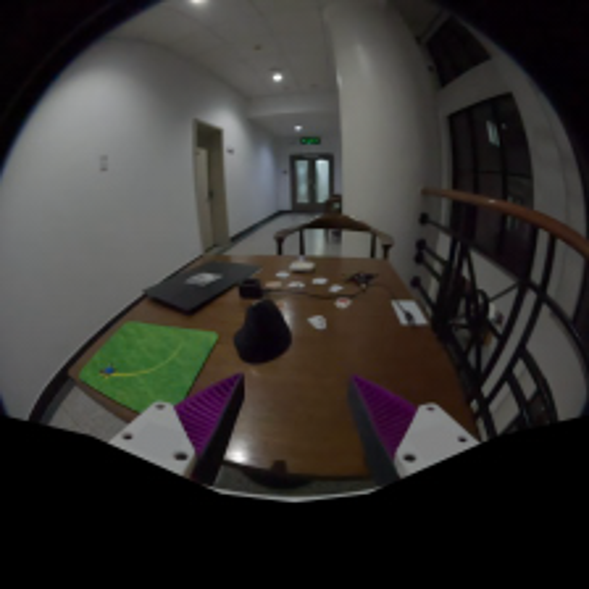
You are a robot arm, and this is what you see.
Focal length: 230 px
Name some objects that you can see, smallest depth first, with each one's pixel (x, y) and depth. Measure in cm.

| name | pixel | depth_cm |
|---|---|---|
| green mat | [140, 366] | 31.5 |
| black hat | [264, 335] | 35.5 |
| white card | [416, 314] | 45.1 |
| small black box | [251, 287] | 53.1 |
| black laptop | [190, 290] | 56.1 |
| wooden chair | [340, 222] | 134.8 |

